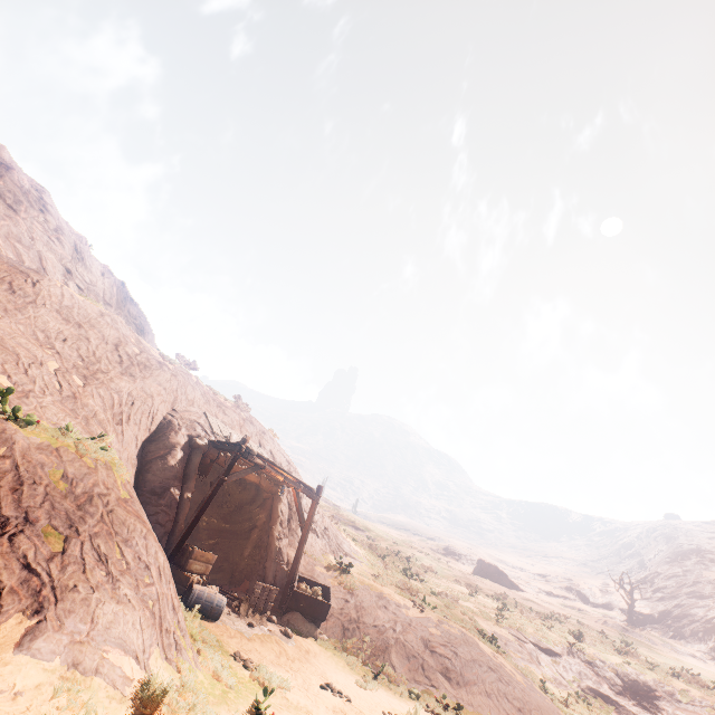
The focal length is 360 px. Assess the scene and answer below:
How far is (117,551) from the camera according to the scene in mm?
6070

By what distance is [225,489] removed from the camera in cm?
1759

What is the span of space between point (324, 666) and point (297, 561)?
4320 millimetres

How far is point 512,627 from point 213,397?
72.7ft

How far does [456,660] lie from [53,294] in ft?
64.7

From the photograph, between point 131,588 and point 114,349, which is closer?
point 131,588

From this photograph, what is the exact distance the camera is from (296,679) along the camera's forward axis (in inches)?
325

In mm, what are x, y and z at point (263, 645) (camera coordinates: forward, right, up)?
(9844, -2599, -7921)

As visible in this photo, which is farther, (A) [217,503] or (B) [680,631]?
(B) [680,631]

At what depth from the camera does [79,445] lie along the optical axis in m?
7.16

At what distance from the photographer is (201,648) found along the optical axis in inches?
290

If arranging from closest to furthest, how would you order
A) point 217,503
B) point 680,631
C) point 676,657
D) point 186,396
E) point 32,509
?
point 32,509
point 186,396
point 217,503
point 676,657
point 680,631

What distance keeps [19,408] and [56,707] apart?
5.24 meters

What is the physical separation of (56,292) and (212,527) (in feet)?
40.1

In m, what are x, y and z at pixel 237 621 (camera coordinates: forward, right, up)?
(10.37, -3.48, -7.66)

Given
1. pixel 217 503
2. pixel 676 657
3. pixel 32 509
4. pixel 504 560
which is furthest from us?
pixel 504 560

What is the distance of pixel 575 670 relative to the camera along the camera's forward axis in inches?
774

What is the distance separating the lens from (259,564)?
15141 mm

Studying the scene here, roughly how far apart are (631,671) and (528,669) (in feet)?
26.3

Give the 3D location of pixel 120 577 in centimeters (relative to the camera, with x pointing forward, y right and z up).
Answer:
(571, -379, -350)

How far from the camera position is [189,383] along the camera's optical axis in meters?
16.9

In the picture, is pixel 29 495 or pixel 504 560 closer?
pixel 29 495

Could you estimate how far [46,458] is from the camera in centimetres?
636
